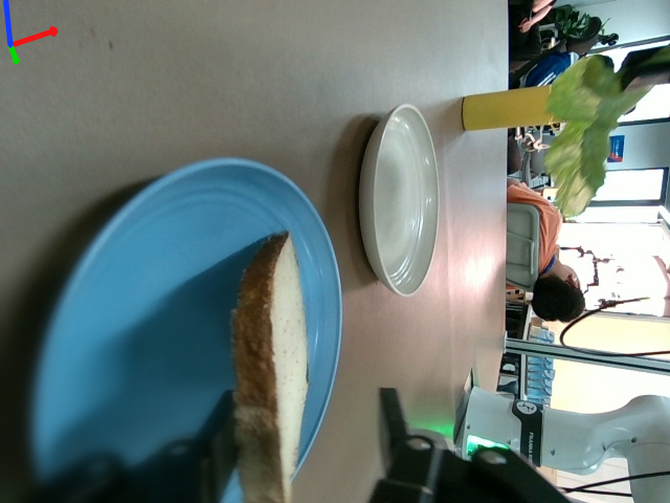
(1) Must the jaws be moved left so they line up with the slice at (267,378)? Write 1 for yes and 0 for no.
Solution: 1
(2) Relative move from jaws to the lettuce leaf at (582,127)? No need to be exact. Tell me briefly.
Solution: 26 centimetres right, 17 centimetres up and 27 centimetres forward to get there.
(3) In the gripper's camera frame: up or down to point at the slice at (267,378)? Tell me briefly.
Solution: Looks like up.
